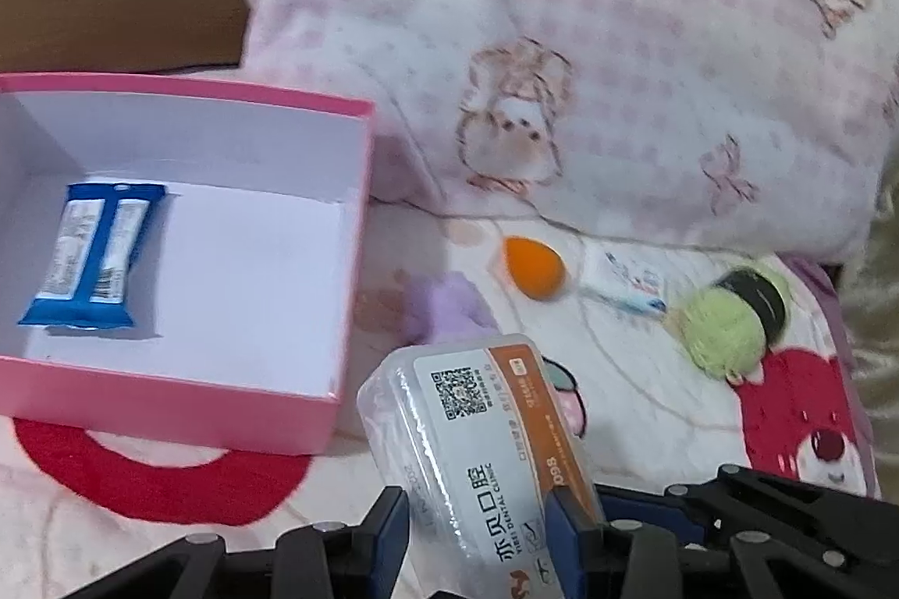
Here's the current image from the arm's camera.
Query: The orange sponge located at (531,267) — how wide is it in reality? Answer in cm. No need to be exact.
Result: 4
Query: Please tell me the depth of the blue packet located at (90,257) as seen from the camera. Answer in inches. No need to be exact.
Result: 14
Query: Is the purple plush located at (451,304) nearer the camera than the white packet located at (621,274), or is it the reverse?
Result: purple plush
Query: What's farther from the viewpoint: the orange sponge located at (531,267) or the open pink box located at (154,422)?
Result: orange sponge
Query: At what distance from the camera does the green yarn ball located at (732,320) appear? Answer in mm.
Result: 482
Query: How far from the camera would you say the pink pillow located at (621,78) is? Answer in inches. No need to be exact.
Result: 16
